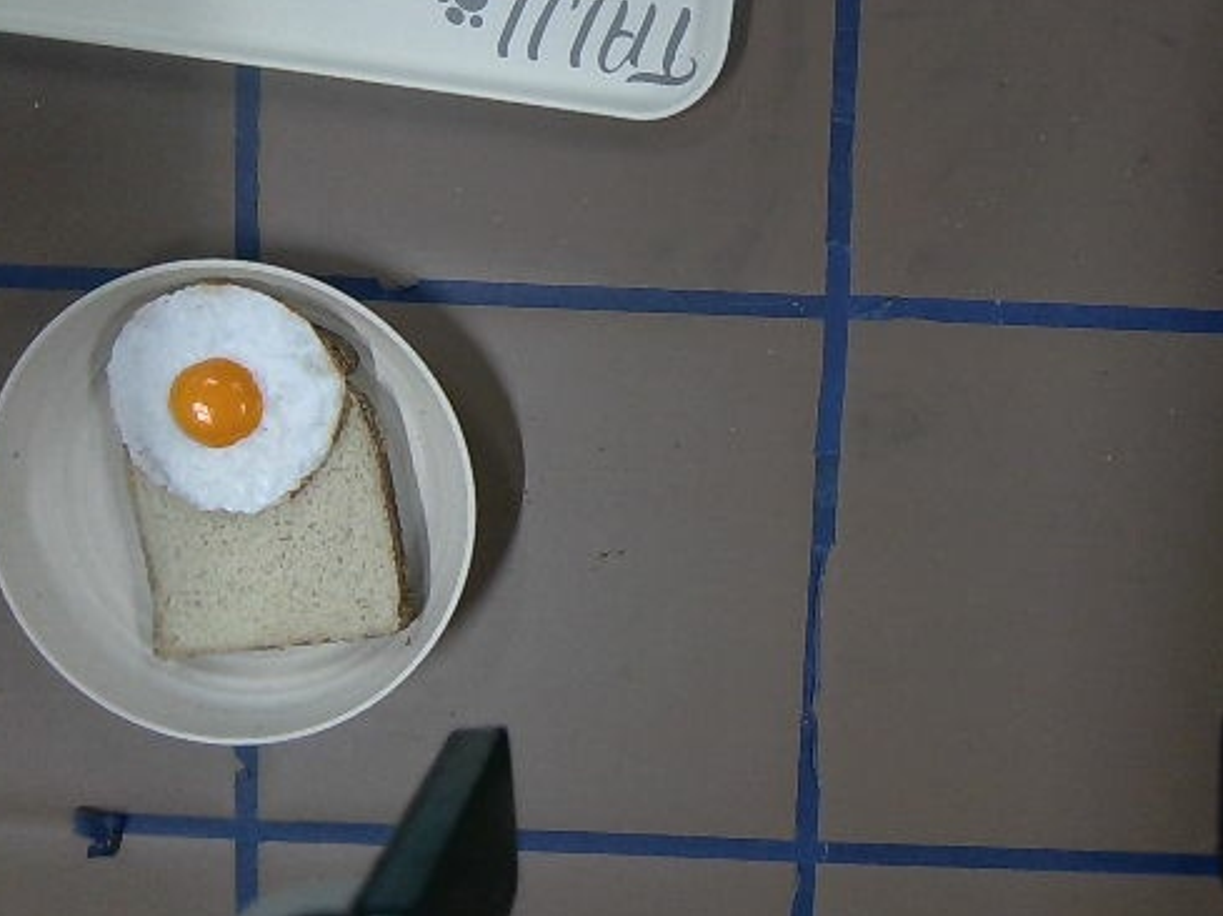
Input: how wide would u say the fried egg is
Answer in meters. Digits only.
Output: 0.094
